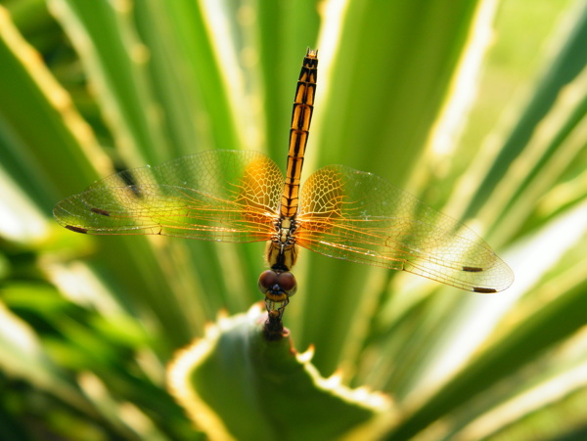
Measured from the camera, the dragonfly is 12 cm away.
